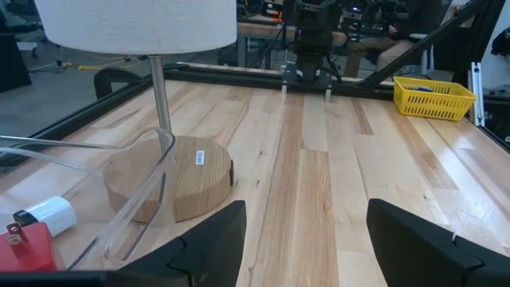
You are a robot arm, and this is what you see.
How do I get my jaws over to the red plug-like block? Need all three directions.
Answer: Left 17.8 centimeters / down 6.5 centimeters / forward 5.8 centimeters.
